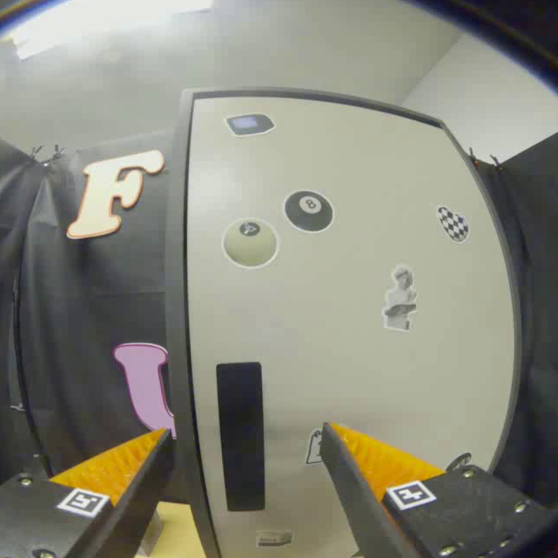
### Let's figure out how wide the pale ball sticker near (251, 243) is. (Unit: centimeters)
3.5 centimeters

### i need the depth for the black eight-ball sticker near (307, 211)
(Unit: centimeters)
18.1 centimeters

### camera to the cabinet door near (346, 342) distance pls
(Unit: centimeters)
17.3 centimeters

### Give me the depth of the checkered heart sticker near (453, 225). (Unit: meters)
0.187 meters

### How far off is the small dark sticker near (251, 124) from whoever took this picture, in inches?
7.4 inches

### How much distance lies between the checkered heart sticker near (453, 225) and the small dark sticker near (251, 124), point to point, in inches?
7.8 inches

